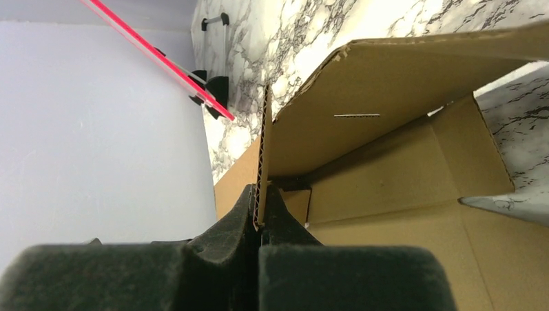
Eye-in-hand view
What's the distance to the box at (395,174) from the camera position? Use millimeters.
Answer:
~192 millimeters
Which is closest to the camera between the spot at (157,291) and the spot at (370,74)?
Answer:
the spot at (157,291)
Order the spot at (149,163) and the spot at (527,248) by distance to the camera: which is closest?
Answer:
the spot at (527,248)
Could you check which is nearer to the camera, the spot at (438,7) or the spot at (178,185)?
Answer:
the spot at (438,7)
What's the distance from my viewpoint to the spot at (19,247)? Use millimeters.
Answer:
~547 millimeters
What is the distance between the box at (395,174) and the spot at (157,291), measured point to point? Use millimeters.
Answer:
~185 millimeters
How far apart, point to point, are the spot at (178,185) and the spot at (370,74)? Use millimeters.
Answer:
~641 millimeters
